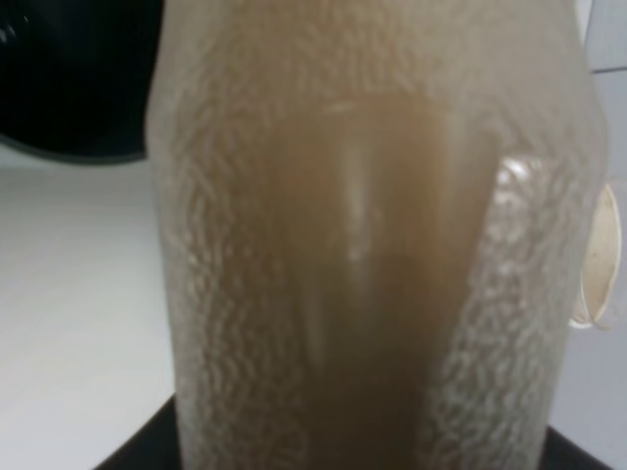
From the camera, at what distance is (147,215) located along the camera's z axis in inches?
9.48

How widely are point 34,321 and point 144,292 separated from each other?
1.60 inches

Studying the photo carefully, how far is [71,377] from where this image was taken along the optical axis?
0.23 metres

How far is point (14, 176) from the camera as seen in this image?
0.21m

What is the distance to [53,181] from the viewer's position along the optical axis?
0.717 feet

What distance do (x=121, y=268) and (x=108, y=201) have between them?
0.088 ft

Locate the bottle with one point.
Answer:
[362, 246]

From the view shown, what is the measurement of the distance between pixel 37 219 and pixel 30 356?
49mm

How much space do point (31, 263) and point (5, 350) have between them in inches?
1.23

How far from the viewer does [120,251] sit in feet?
0.77

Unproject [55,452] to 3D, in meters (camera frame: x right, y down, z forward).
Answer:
(-0.097, 0.081, 0.224)

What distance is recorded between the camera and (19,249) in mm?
213

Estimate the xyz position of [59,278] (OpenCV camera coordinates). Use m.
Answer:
(-0.094, 0.016, 0.222)

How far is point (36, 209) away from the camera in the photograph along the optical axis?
21.6 cm

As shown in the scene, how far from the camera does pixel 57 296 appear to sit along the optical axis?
0.726 feet
